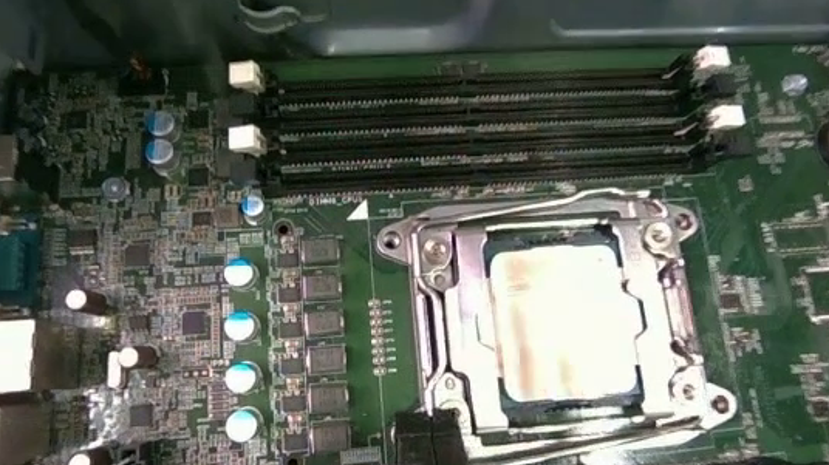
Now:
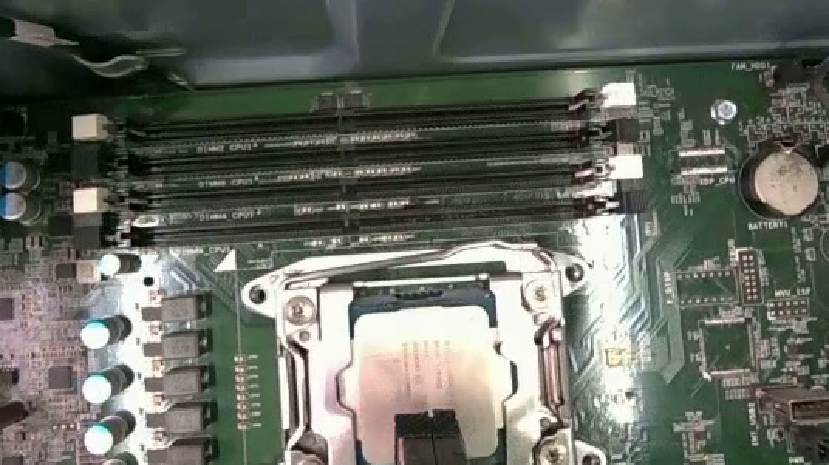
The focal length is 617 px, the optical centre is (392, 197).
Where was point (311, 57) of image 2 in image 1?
[434, 31]
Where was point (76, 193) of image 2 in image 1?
[232, 131]
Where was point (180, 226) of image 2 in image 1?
[318, 173]
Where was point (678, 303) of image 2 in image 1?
[779, 252]
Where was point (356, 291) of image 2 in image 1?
[488, 234]
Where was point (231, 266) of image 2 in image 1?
[363, 215]
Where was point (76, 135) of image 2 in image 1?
[232, 79]
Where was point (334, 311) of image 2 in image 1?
[469, 252]
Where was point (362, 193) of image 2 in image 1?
[484, 149]
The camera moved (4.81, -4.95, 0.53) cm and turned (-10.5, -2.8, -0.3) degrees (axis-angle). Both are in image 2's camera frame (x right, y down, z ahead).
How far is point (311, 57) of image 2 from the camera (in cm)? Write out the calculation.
Match in image 1: (434, 31)
Lens distortion: small
Without the rotation = (434, 31) rotated by (10.5, 2.8, 0.3) degrees = (470, -99)
Disparity in x = 470 - 311 = 159 px
Pixels from centre = 470 - 392 = 78 px
Depth = (focal length * move right - pixels from centre * move ahead) / disparity = (617 * 4.81 - 78 * 0.53) / 159 = (2967.77 - 41.34) / 159 = 2926.43 / 159 = 18.4 cm
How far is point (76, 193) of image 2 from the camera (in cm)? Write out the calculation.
Match in image 1: (232, 131)
Lens distortion: small
Without the rotation = (232, 131) rotated by (10.5, 2.8, 0.3) degrees = (259, 14)
Disparity in x = 259 - 76 = 183 px
Pixels from centre = 259 - 392 = -133 px
Depth = (focal length * move right - pixels from centre * move ahead) / disparity = (617 * 4.81 - (-133) * 0.53) / 183 = (2967.77 - (-70.49)) / 183 = 3038.26 / 183 = 16.6 cm
